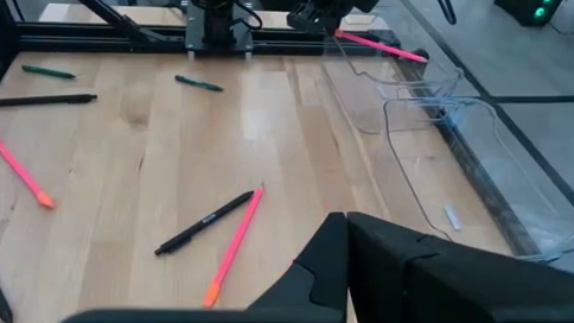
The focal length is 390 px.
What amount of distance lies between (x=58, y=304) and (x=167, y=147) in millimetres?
248

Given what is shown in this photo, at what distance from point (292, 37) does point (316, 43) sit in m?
0.054

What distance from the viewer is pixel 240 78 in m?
0.712

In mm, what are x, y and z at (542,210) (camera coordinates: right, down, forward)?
(380, 73, 542)

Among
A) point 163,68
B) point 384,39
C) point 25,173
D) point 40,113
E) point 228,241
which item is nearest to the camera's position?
point 228,241

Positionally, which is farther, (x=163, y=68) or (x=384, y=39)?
(x=384, y=39)

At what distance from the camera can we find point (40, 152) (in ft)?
1.768

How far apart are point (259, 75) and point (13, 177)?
416 millimetres

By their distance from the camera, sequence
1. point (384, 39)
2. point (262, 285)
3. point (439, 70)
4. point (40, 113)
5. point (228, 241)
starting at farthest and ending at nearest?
point (384, 39) → point (439, 70) → point (40, 113) → point (228, 241) → point (262, 285)

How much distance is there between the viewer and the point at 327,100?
0.694 metres

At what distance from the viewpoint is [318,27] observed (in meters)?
0.577

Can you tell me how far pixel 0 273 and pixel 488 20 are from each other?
4396 millimetres

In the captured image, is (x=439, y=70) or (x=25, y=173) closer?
(x=25, y=173)

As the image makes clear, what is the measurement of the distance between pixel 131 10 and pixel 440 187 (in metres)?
0.733

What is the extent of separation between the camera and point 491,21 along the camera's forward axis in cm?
376.7

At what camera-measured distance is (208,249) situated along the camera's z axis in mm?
458

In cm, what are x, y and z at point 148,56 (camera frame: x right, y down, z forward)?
(-25.9, -19.8, 73.1)

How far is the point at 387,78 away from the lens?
76.5 cm

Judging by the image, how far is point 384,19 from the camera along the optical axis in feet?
3.117

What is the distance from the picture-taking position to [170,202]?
0.501m

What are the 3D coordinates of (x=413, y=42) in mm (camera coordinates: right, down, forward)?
(281, -265, 833)

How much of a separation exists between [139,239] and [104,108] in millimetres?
261
